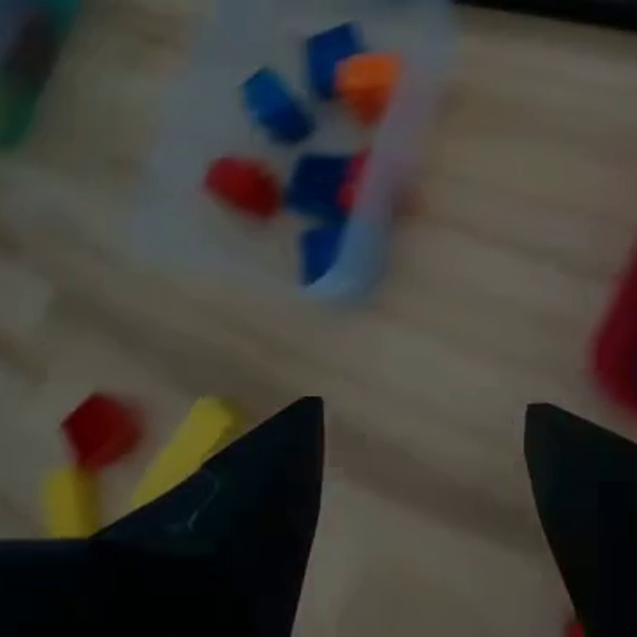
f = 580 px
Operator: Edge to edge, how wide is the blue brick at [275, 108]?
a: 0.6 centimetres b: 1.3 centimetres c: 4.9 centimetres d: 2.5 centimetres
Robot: d
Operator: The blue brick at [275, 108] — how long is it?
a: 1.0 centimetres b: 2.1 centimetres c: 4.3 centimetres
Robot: c
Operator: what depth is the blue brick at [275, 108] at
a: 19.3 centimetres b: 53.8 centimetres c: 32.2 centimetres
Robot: c
